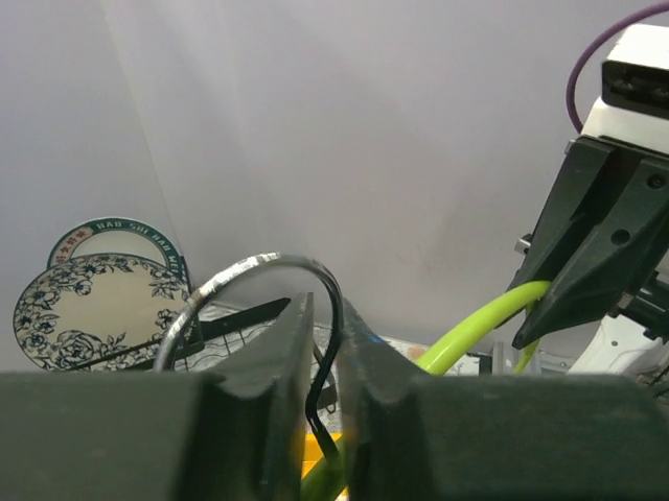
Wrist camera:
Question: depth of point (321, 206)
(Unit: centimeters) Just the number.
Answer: 77.9

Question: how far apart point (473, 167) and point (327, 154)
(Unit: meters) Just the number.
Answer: 0.239

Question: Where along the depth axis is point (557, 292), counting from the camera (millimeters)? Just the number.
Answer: 220

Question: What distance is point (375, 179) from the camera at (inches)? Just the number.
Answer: 27.7

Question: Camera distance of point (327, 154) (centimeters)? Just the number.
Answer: 70.6

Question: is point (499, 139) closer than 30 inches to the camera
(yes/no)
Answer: Yes.

